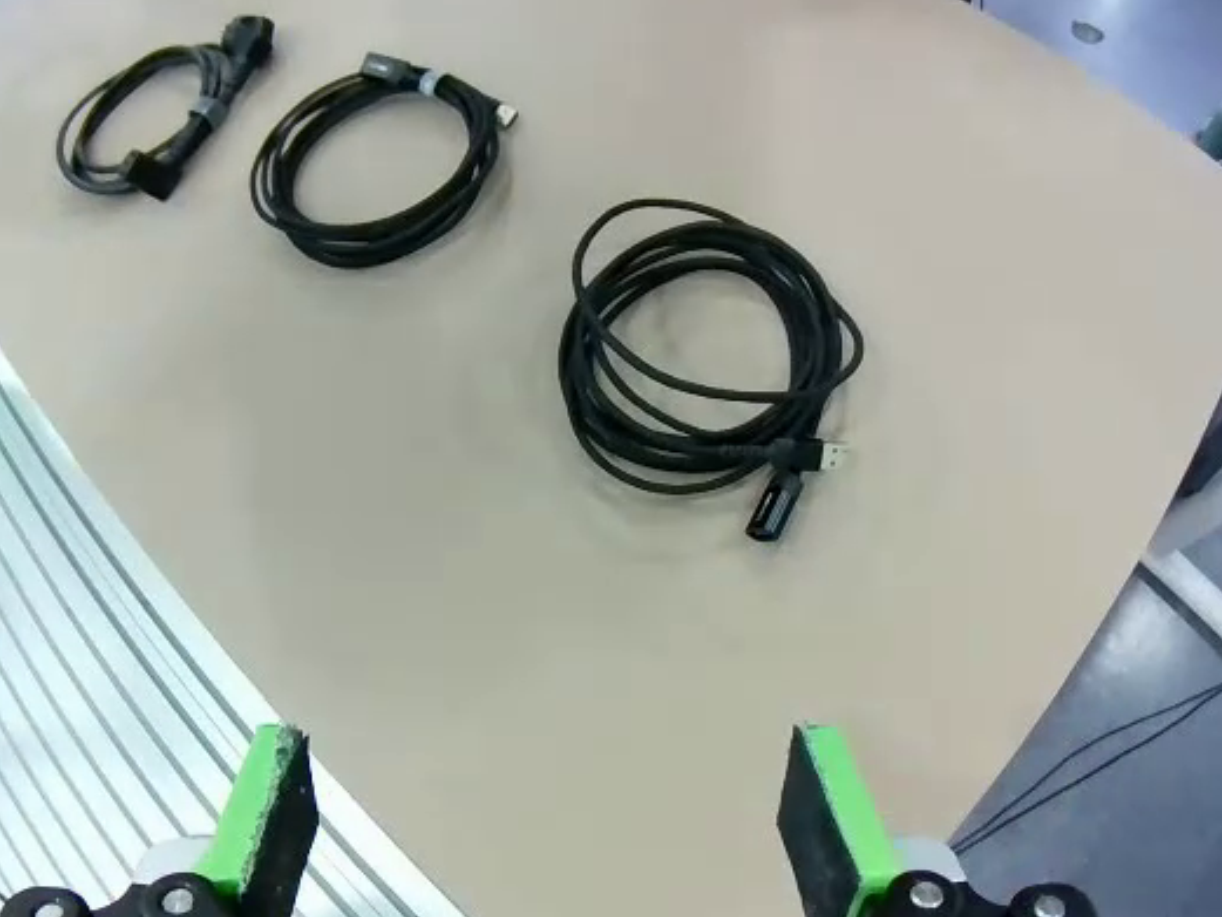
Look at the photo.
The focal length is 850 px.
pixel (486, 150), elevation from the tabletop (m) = 0.016
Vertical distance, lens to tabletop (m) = 0.372
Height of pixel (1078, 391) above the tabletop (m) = 0.000
